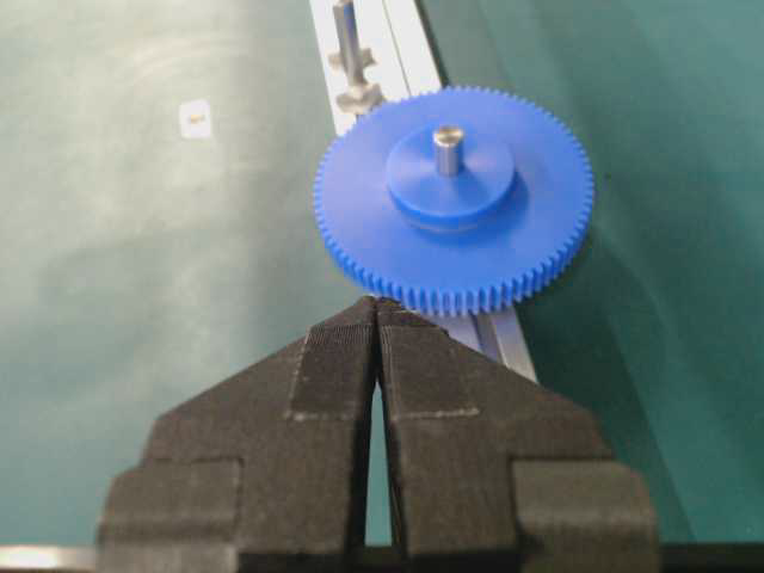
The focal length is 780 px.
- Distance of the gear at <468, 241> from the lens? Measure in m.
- Roughly 0.307 m.
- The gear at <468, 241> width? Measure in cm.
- Roughly 11.5 cm.
